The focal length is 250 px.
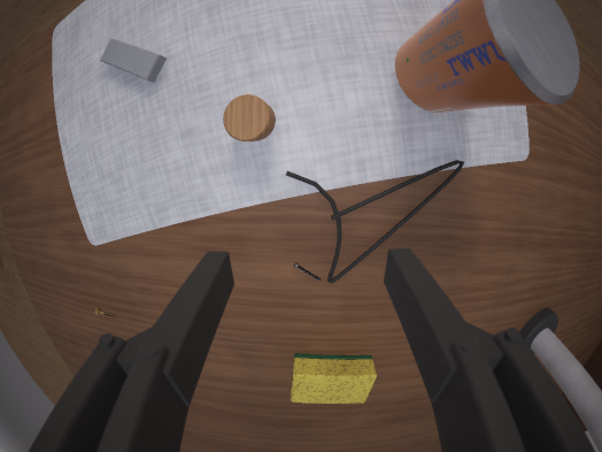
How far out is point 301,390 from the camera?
0.772 feet

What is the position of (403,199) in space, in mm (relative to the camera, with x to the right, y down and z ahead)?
(85, -22, 198)

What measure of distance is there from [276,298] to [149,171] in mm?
164

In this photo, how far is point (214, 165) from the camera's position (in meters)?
0.192

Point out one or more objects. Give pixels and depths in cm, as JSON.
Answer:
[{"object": "sponge", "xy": [332, 378], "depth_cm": 22.7}, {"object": "cylinder", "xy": [248, 119], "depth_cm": 15.1}, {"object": "bolt", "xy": [307, 272], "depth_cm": 21.8}, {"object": "block", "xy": [133, 60], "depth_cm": 14.7}, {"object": "can", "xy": [489, 52], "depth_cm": 6.4}]

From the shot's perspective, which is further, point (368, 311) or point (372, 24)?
point (368, 311)

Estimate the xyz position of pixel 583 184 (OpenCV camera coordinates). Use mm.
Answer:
(366, -58, 179)

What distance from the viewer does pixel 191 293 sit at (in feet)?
0.235

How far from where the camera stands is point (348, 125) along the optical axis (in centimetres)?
18.0

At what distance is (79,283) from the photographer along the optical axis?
240 millimetres

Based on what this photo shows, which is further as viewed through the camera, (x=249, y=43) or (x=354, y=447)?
(x=354, y=447)

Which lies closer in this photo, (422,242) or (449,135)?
(449,135)

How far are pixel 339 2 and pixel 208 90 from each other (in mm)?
126

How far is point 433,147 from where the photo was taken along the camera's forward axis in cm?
18.2

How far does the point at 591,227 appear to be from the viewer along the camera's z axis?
7.75 inches

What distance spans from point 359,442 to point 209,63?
1.948 ft

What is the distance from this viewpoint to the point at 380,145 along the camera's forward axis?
184mm

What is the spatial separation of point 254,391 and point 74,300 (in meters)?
0.292
